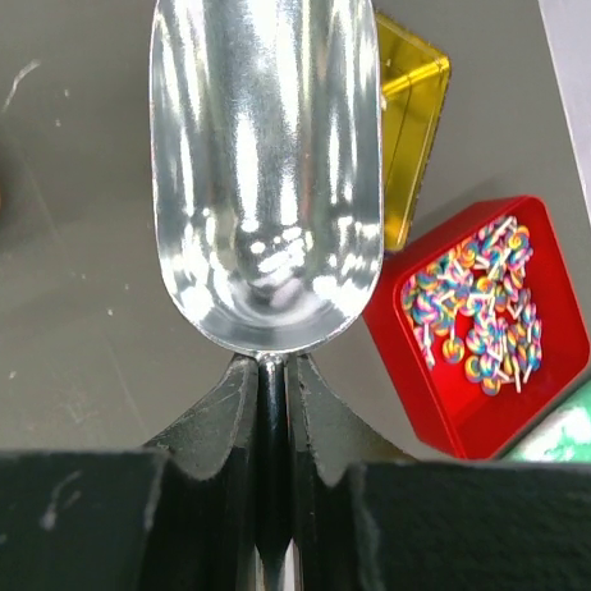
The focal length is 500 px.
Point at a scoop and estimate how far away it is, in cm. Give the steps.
Pixel: (266, 111)
Edges: (155, 218), (381, 213)
Size in the image = sqrt((381 - 155)^2 + (218 - 213)^2) = 226 px
Physical size ≈ 5.7 cm
Distance = focal length * physical size / size in the image = 500 * 5.7 / 226 = 12.6 cm
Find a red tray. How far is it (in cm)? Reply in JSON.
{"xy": [436, 412], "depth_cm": 41.5}
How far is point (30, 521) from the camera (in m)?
0.031
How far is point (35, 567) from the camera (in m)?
0.030
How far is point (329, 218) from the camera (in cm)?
12.5
